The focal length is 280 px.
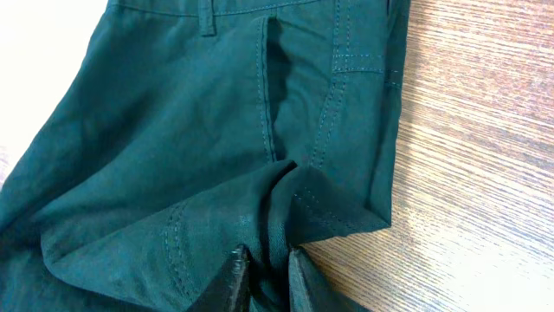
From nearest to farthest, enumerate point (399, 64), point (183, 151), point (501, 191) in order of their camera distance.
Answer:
point (501, 191), point (399, 64), point (183, 151)

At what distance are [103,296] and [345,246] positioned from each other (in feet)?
0.581

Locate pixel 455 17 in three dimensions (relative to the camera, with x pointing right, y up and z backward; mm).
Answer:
(119, 90, -183)

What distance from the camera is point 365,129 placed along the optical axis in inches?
6.61

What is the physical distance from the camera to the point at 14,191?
205 millimetres

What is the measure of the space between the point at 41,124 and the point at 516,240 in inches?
15.63

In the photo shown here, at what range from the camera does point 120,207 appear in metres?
0.208

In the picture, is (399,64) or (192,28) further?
(192,28)

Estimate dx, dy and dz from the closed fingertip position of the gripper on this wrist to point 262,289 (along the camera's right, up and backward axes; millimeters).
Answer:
(-4, -11, 0)

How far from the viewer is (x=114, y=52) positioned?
8.56 inches

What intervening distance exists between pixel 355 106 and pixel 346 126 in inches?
0.57

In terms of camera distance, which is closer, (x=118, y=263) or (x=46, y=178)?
(x=118, y=263)

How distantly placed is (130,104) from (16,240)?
0.139 meters

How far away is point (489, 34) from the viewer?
6.87 inches

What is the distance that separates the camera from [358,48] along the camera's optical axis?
0.180 m

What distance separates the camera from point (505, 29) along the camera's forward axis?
172mm

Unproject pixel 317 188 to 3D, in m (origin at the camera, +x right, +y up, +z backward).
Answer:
(0.020, -0.016, -0.133)

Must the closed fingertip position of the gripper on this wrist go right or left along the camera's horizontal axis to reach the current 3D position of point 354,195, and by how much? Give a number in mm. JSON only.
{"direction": "right", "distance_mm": 46}

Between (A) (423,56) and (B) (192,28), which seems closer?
(A) (423,56)

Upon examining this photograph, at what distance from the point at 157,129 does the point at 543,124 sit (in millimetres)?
244

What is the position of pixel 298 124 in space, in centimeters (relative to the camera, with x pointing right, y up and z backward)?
(1.6, 2.1, -19.2)

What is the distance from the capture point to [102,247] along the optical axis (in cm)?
17.9

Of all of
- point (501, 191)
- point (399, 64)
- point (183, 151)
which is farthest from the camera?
point (183, 151)

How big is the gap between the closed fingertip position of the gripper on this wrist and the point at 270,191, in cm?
3.4

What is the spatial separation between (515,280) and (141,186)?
0.776ft

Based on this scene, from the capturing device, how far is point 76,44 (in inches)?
11.42

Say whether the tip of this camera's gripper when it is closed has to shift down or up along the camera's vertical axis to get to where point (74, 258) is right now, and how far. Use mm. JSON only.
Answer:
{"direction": "down", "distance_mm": 36}
